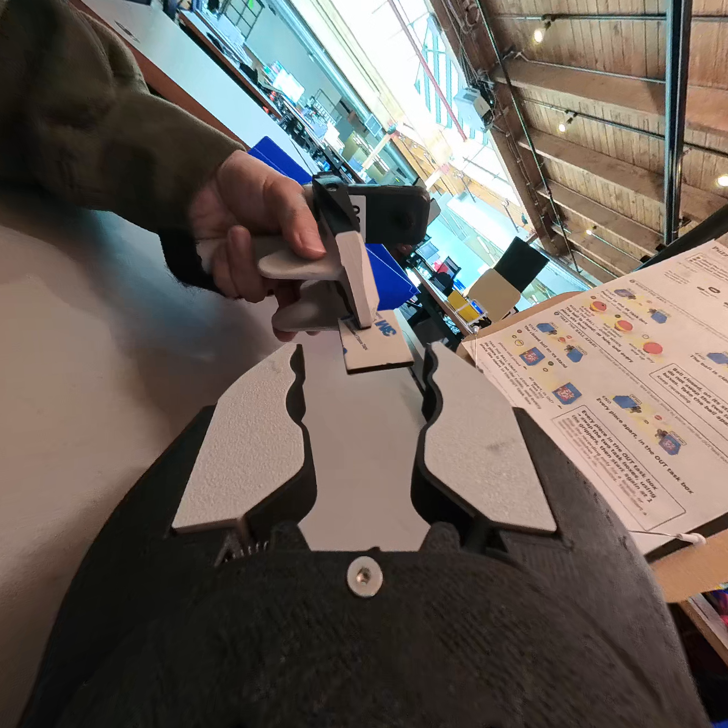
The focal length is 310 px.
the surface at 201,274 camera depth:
8.4 in
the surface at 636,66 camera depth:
121.1 in
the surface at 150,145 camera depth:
7.6 in
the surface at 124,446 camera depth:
5.9 in
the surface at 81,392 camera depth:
5.9 in
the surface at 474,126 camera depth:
188.6 in
